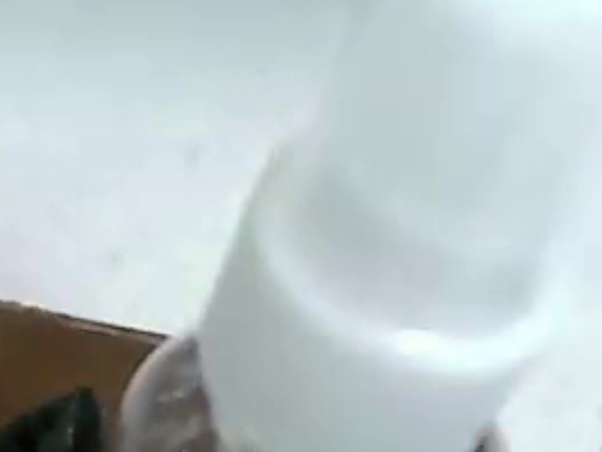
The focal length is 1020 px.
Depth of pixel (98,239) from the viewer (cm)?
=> It's about 25.8 centimeters away.
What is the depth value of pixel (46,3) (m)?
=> Roughly 0.305 meters.
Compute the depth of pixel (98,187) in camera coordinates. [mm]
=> 268 millimeters from the camera.
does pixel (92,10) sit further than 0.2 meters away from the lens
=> yep
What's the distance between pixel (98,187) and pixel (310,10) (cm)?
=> That's roughly 9.5 centimeters.
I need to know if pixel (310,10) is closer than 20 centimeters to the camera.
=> nope
